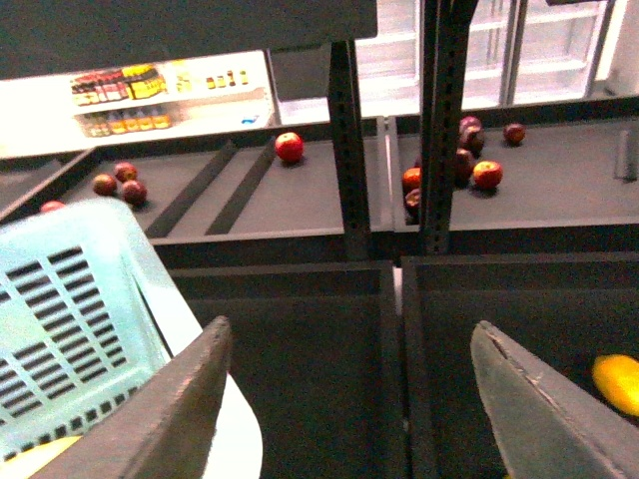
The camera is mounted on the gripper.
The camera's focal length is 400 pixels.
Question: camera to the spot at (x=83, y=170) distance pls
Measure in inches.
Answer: 57.3 in.

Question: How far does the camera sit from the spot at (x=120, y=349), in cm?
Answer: 38.8 cm.

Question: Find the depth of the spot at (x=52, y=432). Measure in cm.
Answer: 38.7 cm.

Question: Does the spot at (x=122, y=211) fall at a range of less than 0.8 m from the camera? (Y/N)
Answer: Y.

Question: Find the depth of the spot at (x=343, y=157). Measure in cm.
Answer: 70.7 cm.

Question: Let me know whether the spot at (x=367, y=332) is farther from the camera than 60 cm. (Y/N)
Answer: Y.

